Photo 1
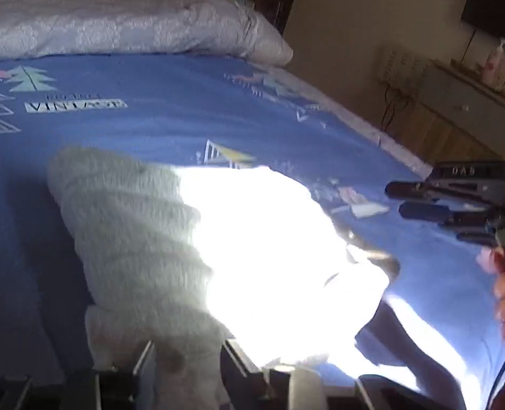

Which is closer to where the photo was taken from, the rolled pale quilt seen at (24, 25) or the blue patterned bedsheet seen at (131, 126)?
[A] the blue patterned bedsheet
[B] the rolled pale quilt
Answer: [A] the blue patterned bedsheet
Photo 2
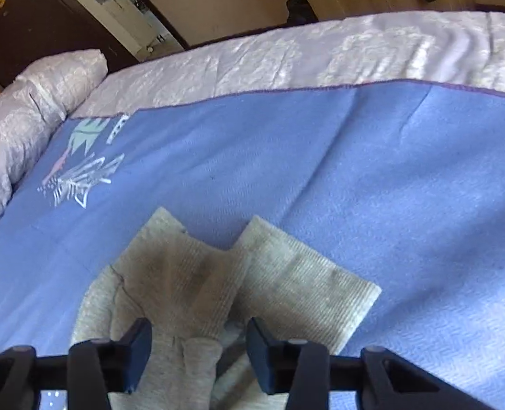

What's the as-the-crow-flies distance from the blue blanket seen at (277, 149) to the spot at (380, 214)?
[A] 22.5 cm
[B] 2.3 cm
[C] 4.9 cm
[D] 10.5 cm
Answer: [D] 10.5 cm
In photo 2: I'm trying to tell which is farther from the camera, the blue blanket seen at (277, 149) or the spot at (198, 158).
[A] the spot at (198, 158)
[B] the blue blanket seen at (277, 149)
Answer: [A] the spot at (198, 158)
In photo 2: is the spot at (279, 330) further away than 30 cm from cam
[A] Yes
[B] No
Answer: [B] No
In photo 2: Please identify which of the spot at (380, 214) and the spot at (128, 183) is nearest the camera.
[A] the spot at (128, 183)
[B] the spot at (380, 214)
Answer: [B] the spot at (380, 214)
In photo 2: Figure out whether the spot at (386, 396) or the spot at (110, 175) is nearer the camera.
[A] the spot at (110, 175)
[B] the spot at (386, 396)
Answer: [B] the spot at (386, 396)
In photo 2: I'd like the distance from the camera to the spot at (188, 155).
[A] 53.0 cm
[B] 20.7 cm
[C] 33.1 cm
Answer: [C] 33.1 cm
